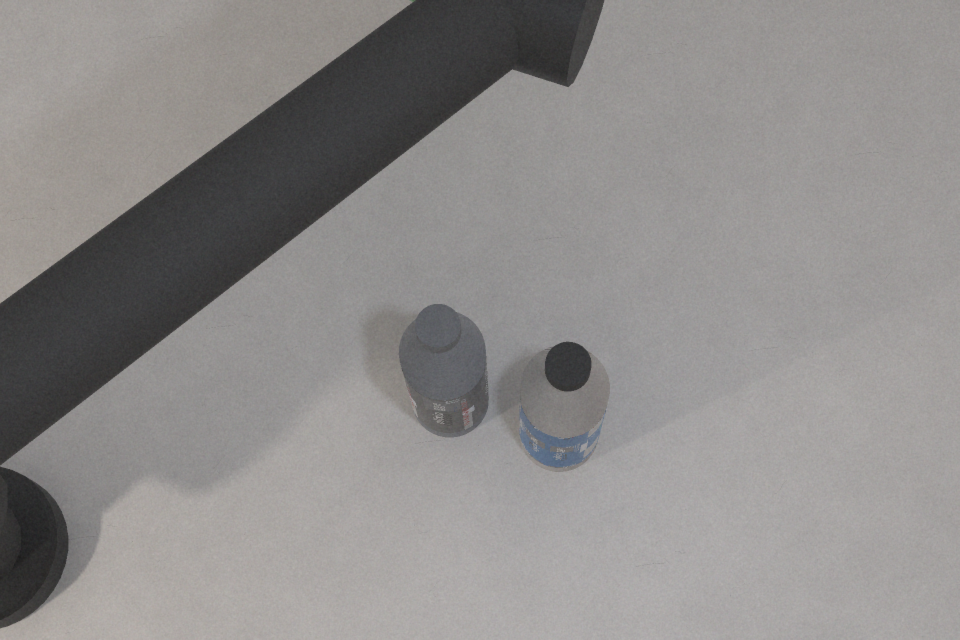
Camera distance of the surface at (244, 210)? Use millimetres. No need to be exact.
763 mm.
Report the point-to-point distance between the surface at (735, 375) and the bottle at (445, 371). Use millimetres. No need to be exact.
271 mm.
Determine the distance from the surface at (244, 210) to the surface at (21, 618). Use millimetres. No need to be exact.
428 mm.
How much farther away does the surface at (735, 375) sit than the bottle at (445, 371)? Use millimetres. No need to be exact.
151 mm.
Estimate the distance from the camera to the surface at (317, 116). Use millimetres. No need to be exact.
783 mm.
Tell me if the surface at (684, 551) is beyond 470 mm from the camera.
Yes.
